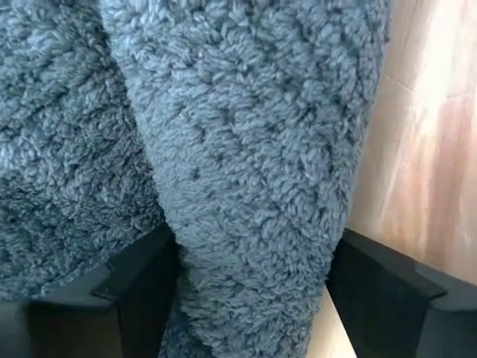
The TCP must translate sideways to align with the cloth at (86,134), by 52 millimetres left.
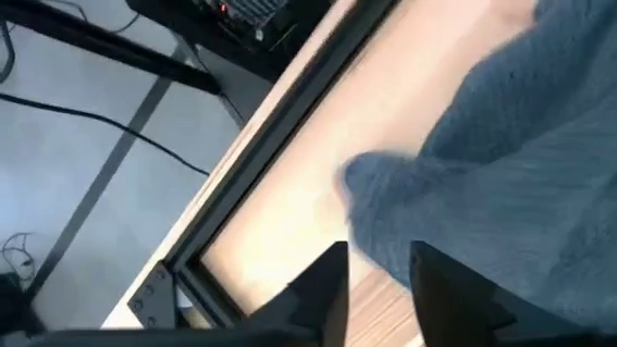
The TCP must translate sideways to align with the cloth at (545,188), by 119 millimetres right.
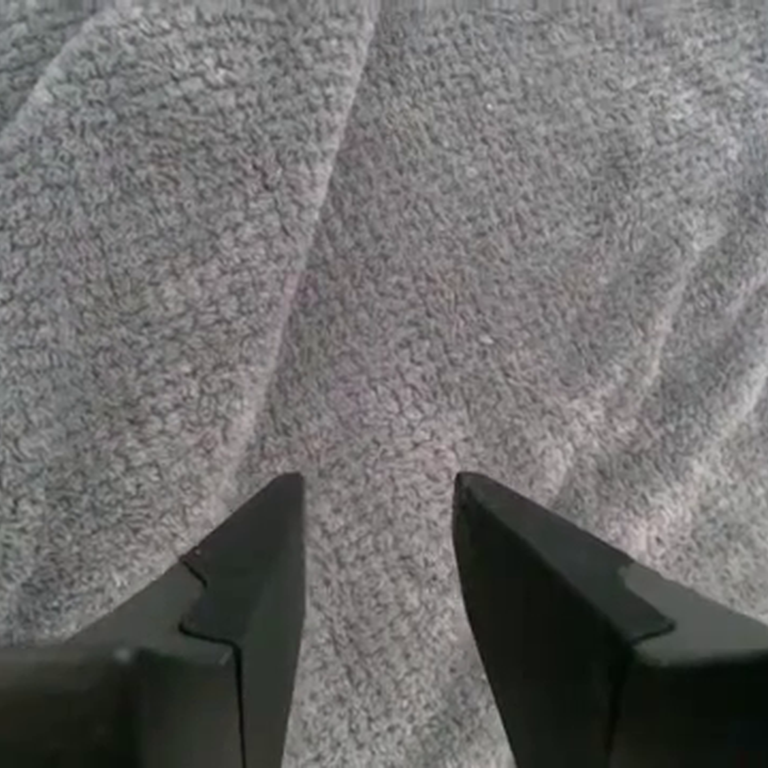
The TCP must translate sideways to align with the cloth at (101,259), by 81 millimetres left.
